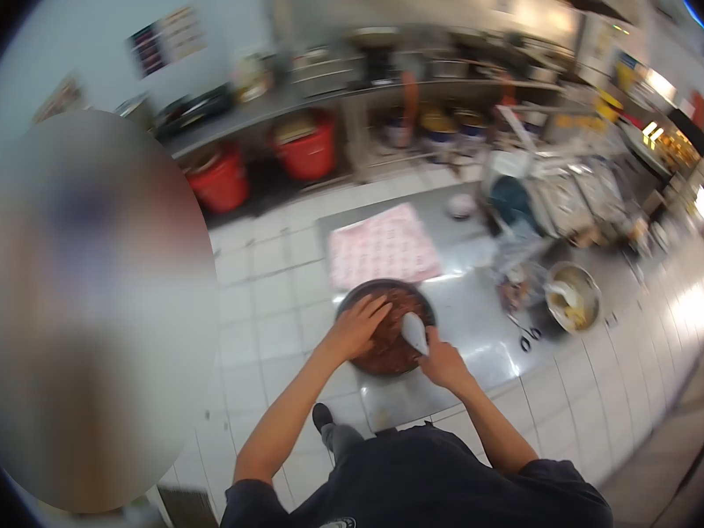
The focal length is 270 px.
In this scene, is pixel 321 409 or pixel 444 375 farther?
pixel 321 409

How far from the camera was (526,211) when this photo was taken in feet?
2.230

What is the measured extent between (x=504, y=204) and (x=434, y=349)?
0.563 m

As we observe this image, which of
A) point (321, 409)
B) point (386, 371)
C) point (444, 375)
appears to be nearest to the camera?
point (444, 375)

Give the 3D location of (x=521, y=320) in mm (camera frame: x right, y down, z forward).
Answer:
(495, 167, 665)

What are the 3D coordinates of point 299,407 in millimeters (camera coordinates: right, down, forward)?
(-89, 234, 394)

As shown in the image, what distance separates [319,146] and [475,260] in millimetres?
1504

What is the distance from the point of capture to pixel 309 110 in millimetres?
1659

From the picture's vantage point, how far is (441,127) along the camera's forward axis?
6.724 feet

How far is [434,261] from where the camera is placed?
0.817 m

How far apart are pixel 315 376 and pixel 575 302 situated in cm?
79.4

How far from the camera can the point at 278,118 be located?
6.102 feet

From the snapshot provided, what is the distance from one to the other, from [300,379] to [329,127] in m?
1.744

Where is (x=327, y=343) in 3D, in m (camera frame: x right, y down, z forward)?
(-0.044, 0.141, 0.463)

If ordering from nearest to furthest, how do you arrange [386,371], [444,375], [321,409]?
[444,375], [386,371], [321,409]

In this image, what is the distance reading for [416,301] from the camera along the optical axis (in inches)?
25.06

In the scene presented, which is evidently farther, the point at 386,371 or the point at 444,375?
the point at 386,371

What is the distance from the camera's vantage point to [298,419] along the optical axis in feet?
1.272

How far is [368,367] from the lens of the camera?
0.572m

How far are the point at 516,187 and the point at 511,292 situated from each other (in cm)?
33.4

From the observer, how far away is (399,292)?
0.643 m

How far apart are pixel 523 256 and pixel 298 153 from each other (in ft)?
5.733
